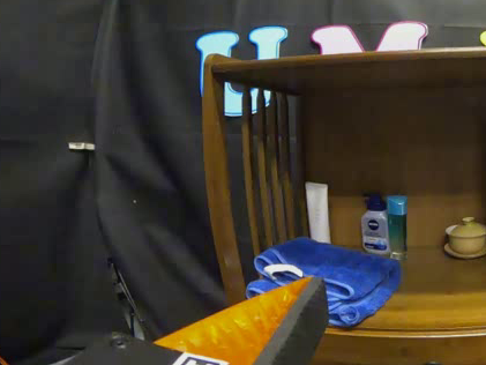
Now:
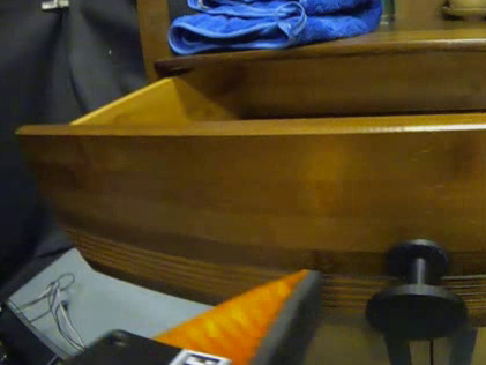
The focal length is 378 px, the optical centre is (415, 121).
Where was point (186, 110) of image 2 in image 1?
hidden
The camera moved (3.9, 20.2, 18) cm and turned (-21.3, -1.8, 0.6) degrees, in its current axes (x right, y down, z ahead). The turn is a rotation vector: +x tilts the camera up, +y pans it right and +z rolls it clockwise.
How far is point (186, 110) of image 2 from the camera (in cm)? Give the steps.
Match in image 1: hidden, so can't triangulate
Depth ≈ 33.7 cm
